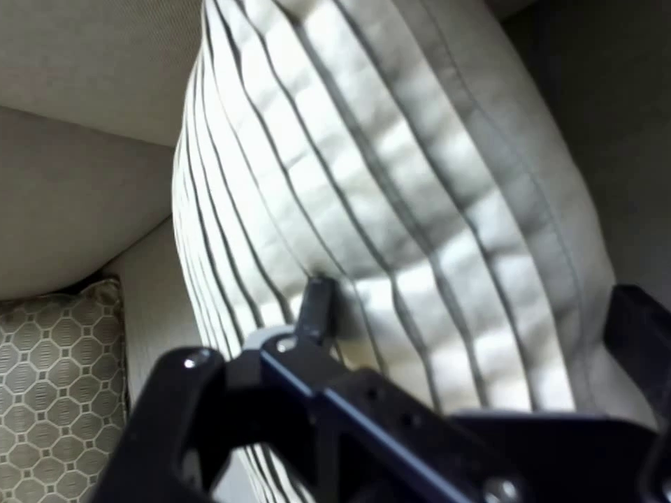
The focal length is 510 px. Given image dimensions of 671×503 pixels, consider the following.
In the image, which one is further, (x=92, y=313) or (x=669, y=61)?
(x=92, y=313)

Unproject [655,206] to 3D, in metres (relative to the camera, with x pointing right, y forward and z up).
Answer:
(0.152, 0.235, 0.021)

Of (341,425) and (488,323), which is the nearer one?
(341,425)

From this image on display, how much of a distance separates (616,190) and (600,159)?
0.057ft

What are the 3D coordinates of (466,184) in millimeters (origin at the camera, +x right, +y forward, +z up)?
(37, 143, 19)

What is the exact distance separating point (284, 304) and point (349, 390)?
0.079m

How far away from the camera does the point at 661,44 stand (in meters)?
0.223

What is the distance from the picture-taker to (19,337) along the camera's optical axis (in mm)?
810

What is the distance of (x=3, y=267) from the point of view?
0.701 metres

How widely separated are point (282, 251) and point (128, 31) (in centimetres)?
25.6

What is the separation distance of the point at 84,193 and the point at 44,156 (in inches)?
3.17

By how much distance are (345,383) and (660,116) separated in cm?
21.6

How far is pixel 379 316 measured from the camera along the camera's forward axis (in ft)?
0.496

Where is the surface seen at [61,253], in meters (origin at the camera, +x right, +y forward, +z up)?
(-0.366, 0.710, -0.002)

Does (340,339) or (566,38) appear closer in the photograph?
(340,339)

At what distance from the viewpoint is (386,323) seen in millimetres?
151

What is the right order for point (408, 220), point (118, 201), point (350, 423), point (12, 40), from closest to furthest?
1. point (350, 423)
2. point (408, 220)
3. point (12, 40)
4. point (118, 201)

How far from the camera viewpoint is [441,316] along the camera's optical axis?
0.484 feet

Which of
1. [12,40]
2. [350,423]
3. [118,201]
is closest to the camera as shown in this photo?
[350,423]

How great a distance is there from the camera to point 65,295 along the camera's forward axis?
85.3 centimetres

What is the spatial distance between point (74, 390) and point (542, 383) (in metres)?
0.845

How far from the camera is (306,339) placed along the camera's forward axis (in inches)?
4.78

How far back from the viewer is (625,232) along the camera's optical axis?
0.810ft
